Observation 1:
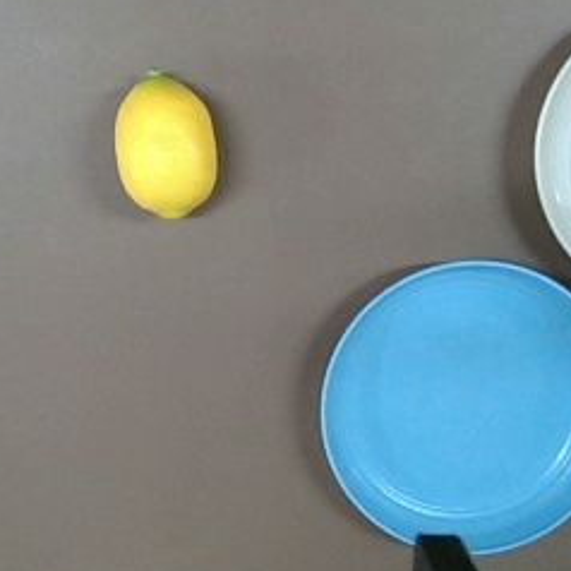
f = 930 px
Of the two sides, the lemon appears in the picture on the left.
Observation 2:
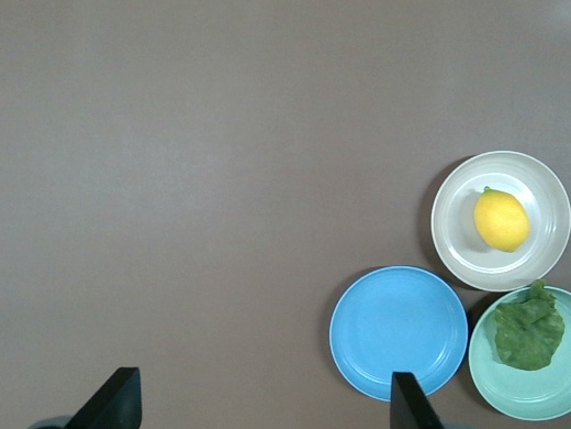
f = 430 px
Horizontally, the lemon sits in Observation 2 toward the right.
